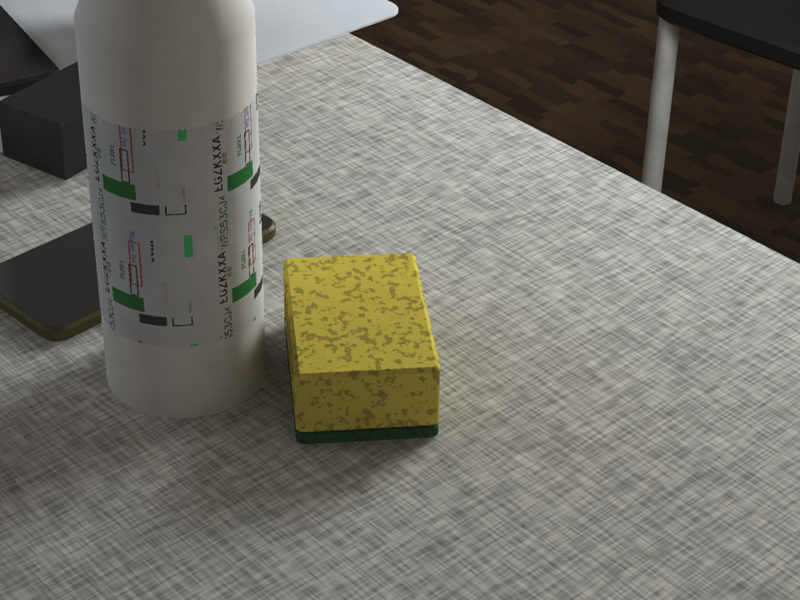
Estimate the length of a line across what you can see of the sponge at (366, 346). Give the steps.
Real size ≈ 6.7 cm
Endpoints: (287, 351), (434, 343)
Apparent size = √((434 − 287)² + (351 − 343)²) = 147 px
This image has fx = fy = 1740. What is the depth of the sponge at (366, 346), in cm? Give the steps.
Depth = focal length × real size / apparent size = 1740 × 6.7 / 147 = 79.3 cm
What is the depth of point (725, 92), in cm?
304.5
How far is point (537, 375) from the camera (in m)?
0.84
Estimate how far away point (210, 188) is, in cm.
74.6
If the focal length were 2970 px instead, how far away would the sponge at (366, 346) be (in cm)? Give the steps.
Depth = focal length × real size / apparent size = 2970 × 6.7 / 147 = 135.4 cm
